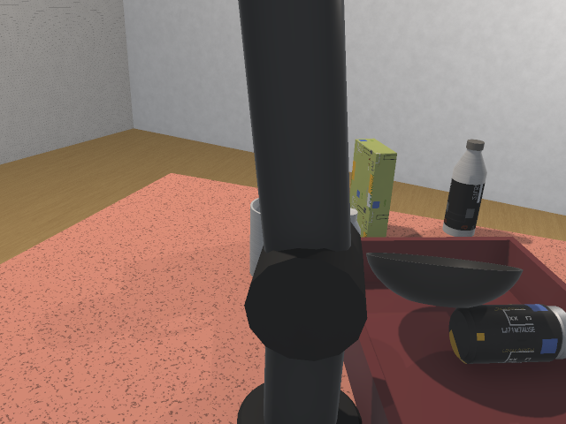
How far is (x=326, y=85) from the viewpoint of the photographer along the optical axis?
1.088 ft

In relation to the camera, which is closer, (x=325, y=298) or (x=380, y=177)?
(x=325, y=298)

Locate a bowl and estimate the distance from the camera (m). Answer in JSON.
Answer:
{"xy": [442, 278], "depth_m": 0.540}

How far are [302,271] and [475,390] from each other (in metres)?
0.333

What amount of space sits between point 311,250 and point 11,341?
0.460 meters

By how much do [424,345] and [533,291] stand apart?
0.195 meters

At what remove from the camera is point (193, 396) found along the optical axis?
0.551 meters

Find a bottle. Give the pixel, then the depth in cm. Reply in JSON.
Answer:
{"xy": [466, 192], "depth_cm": 91.0}

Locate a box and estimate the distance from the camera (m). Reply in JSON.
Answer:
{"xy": [372, 185], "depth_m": 0.863}

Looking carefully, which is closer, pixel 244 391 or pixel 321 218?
pixel 321 218

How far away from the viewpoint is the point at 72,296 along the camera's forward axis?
71.9cm

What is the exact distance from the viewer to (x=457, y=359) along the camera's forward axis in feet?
2.035

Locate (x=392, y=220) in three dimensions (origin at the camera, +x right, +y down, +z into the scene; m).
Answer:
(0.220, 0.017, 1.008)

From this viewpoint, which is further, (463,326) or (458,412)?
(463,326)

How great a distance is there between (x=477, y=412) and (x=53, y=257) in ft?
2.178

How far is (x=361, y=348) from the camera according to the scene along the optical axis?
0.525 m

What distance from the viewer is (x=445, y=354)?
0.627 metres

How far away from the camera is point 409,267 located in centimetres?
55.3

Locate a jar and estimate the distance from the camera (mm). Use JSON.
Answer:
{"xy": [508, 333], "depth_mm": 580}

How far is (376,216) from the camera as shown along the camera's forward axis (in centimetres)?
89.0

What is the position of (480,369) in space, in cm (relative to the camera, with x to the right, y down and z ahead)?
(23.9, 19.1, 60.4)
